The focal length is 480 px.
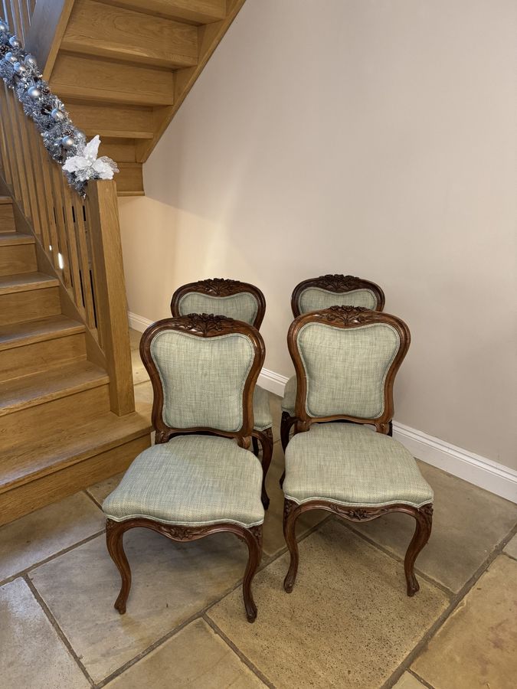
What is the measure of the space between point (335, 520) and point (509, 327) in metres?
1.19

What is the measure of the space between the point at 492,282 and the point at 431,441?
2.97ft

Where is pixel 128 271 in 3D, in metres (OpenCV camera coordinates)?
(-1.24, -0.70, 4.59)

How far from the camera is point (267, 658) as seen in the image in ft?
5.06

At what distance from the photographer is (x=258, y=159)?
3.09m

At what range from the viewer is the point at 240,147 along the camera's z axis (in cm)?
317

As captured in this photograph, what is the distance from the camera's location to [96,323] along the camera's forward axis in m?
2.58

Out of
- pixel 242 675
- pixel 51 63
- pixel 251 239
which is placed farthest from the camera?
pixel 251 239

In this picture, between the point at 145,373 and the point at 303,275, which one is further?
the point at 145,373

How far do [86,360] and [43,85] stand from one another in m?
1.38

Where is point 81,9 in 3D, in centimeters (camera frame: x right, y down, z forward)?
(-92, -175, 252)

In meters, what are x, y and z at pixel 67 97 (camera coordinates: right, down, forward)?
(-1.20, -1.54, 3.01)

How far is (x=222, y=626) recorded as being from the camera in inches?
65.0

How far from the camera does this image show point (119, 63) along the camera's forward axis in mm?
2986

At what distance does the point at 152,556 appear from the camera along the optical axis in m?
1.95

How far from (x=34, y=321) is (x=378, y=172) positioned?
80.1 inches

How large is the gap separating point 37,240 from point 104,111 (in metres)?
1.11

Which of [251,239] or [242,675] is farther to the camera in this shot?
[251,239]

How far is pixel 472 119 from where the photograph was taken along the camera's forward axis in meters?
2.12

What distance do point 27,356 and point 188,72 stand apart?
7.12 feet

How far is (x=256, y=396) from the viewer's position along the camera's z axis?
2.35 meters

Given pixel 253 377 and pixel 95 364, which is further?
pixel 95 364

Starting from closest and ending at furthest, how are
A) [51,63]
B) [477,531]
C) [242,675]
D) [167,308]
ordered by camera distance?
[242,675], [477,531], [51,63], [167,308]
